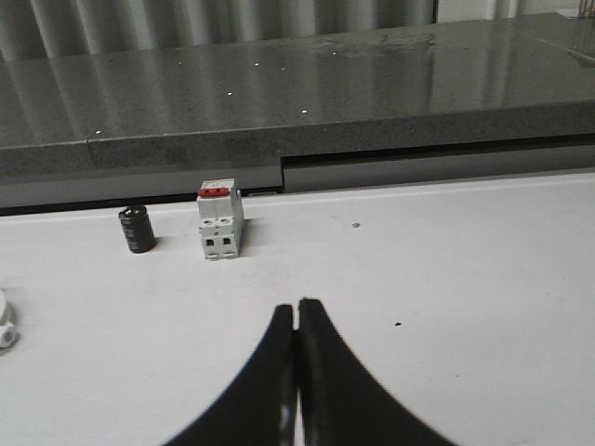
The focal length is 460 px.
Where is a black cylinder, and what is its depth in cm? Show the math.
Location: (135, 222)
Edge pixels: (130, 206), (144, 251)
Apparent size = sqrt((144 - 130)**2 + (251 - 206)**2) = 47 px
Actual size ~ 5.2 cm
Depth = focal length * actual size / apparent size = 460 * 5.2 / 47 = 50.9 cm
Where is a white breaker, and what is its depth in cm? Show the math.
Location: (219, 199)
Edge pixels: (218, 179), (223, 257)
Apparent size = sqrt((223 - 218)**2 + (257 - 179)**2) = 78 px
Actual size ~ 8.4 cm
Depth = focal length * actual size / apparent size = 460 * 8.4 / 78 = 49.5 cm
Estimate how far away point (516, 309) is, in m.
0.386
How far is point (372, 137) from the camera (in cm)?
54.6
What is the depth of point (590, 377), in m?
0.324
